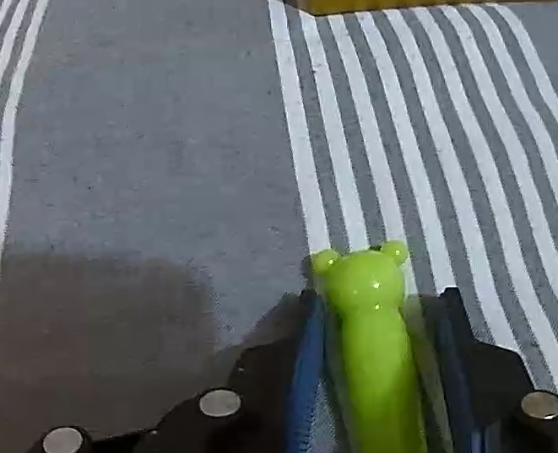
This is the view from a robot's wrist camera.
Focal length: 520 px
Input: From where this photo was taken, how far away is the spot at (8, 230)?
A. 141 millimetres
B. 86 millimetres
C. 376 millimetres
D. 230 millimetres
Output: A.
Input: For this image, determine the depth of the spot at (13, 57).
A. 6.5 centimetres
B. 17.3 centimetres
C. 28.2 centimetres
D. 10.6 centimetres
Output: B.
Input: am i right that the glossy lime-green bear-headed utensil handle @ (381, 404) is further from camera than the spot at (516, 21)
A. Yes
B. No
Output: B.
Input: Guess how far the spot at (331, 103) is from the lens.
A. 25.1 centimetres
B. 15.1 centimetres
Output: B.
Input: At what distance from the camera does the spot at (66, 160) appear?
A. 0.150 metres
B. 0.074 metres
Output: A.
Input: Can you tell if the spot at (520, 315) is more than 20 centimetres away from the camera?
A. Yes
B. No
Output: B.
